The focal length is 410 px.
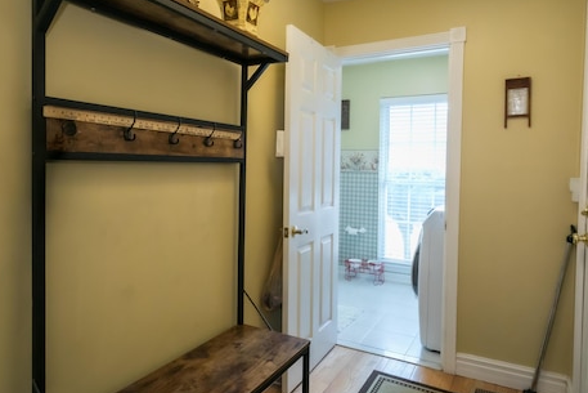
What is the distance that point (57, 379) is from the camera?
132cm

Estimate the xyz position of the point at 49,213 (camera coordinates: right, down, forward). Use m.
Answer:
(-0.75, 0.05, 1.26)

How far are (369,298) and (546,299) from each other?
6.22 feet

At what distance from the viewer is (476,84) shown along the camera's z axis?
2.48 meters

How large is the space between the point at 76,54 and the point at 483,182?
2.25 m

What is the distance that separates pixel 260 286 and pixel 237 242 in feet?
1.31

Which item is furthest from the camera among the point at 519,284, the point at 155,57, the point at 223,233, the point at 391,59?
the point at 391,59

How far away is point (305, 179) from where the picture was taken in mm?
2418

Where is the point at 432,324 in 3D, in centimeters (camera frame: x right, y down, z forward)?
(98, 89, 293)

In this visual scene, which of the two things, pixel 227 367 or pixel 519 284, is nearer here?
pixel 227 367

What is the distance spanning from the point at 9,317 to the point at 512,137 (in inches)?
100

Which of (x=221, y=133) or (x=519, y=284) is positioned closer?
(x=221, y=133)

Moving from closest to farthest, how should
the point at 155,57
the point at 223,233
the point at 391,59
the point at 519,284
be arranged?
the point at 155,57, the point at 223,233, the point at 519,284, the point at 391,59

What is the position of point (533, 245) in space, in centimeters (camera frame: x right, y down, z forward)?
(140, 28, 242)

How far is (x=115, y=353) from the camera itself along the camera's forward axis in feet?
4.92

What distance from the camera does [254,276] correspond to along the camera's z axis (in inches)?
90.4

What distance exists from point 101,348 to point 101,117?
0.80 meters

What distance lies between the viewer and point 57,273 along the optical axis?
51.0 inches

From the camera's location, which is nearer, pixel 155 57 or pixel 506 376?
pixel 155 57

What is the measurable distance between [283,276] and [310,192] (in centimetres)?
53

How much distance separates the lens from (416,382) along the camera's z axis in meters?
2.52

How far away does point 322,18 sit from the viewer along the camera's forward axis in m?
2.91

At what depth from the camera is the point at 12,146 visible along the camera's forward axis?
116 centimetres
